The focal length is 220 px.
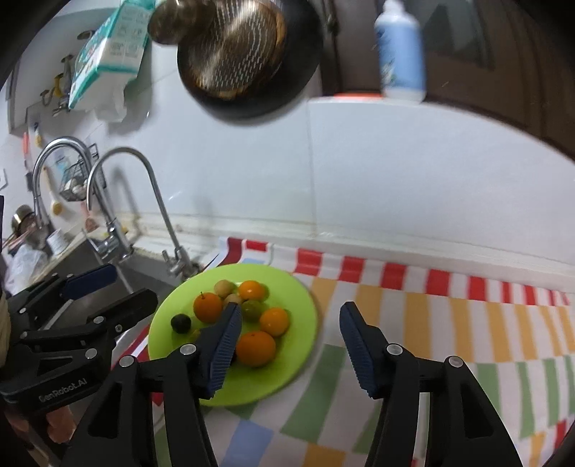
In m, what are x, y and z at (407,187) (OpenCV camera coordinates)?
(0.154, -0.079, 0.257)

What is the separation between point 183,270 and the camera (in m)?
0.366

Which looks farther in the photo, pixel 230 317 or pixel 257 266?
pixel 257 266

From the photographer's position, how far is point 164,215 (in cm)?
31.4

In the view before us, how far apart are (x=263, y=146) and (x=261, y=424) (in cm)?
34.4

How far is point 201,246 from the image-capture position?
438 mm

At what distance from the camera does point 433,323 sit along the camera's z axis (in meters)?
0.230

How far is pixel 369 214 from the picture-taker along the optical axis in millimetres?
300

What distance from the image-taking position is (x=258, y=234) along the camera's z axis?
1.232 feet

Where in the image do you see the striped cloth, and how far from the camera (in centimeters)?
(431, 316), 24.0 centimeters

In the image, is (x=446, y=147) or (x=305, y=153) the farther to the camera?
(x=305, y=153)

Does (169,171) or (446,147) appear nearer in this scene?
(446,147)

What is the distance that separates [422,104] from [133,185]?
637mm

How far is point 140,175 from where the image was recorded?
428 millimetres

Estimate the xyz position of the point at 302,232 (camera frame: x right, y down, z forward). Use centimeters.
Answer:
(1.9, -2.3, 35.4)

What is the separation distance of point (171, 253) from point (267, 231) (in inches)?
9.29

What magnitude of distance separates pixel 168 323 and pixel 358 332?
267 millimetres

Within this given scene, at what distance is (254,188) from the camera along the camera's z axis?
0.344 meters
